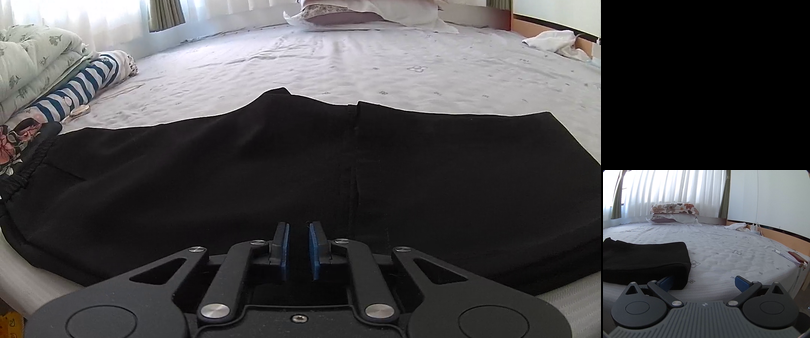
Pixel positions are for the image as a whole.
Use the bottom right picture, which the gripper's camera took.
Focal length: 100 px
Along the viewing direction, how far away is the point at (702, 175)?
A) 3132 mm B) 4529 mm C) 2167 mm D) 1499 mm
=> D
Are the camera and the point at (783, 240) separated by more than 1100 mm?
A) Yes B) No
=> B
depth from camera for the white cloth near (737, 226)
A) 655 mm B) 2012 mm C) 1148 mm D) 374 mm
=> C
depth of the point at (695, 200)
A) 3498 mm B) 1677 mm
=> B
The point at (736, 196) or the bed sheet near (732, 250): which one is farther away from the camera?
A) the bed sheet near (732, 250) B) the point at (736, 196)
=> B
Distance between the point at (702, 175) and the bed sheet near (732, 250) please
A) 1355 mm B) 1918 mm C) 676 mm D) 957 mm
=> B
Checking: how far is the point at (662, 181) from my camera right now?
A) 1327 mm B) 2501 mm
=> A
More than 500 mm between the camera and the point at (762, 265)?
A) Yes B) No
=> B
